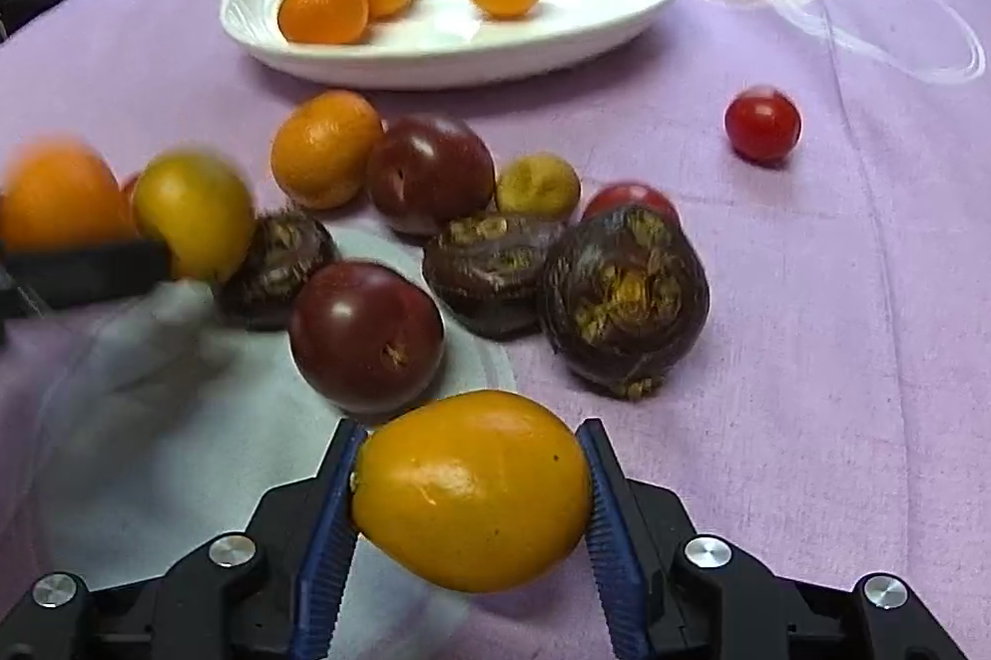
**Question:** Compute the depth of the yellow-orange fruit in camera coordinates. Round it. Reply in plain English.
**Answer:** The camera depth at the yellow-orange fruit is 4 inches.

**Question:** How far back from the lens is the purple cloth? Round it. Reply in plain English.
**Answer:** The depth of the purple cloth is 6 inches.

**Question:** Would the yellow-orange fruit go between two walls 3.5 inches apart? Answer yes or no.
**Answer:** yes

